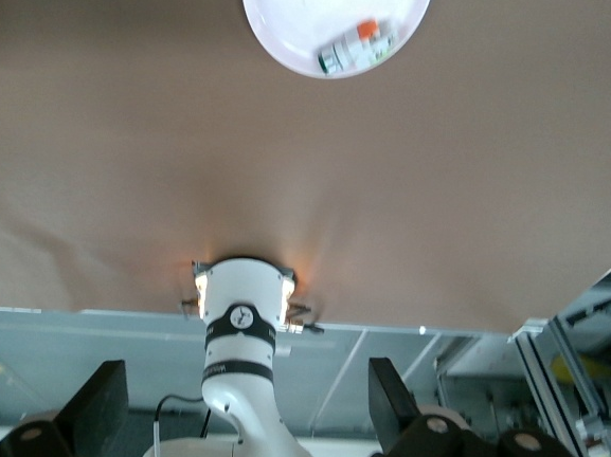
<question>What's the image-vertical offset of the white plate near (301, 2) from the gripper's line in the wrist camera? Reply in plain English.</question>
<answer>Approximately 24.7 cm up.</answer>
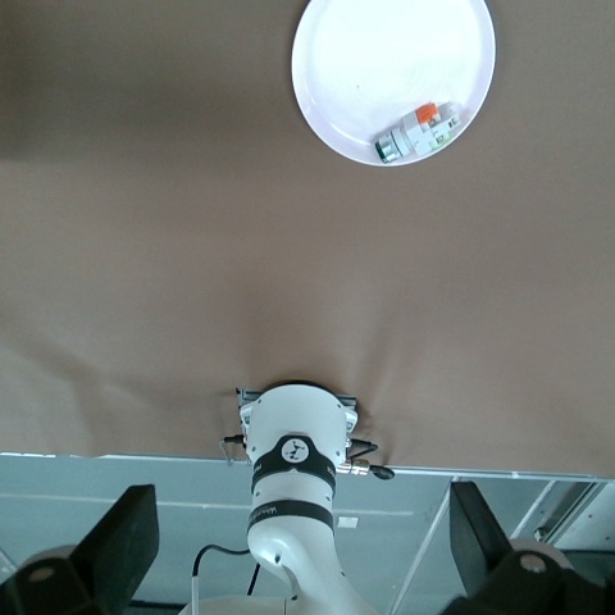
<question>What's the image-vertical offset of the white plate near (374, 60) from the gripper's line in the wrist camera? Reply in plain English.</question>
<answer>Approximately 25.5 cm up.</answer>
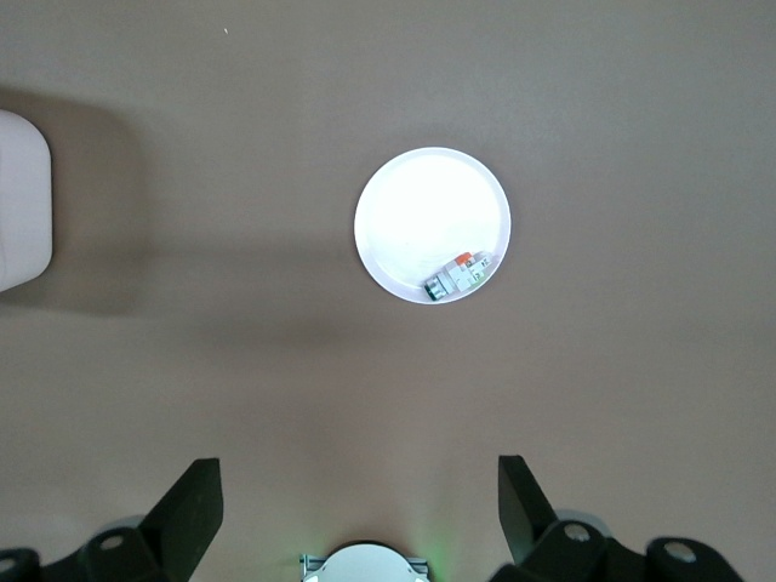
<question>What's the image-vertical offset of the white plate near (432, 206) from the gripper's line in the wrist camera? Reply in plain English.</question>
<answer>Approximately 11.6 cm up.</answer>
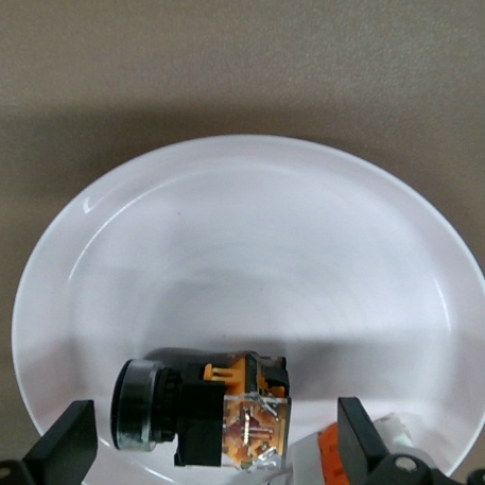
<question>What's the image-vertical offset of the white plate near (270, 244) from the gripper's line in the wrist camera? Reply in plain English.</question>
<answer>Approximately 6.5 cm up.</answer>
